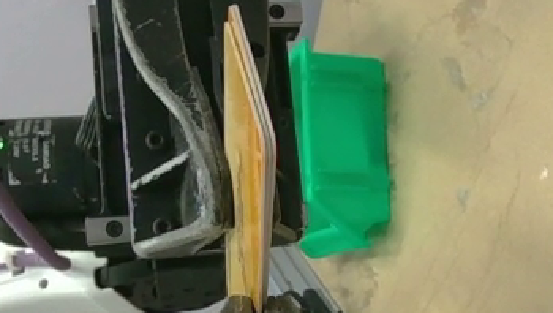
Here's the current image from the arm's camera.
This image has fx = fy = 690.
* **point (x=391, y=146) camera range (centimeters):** 60.5
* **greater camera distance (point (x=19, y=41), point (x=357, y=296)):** point (x=19, y=41)
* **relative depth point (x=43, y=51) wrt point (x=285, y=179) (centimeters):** 51.3
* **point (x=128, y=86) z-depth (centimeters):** 23.7
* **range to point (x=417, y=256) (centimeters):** 55.0
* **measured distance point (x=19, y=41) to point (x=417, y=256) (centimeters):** 48.4
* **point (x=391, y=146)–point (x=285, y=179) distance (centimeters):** 37.0
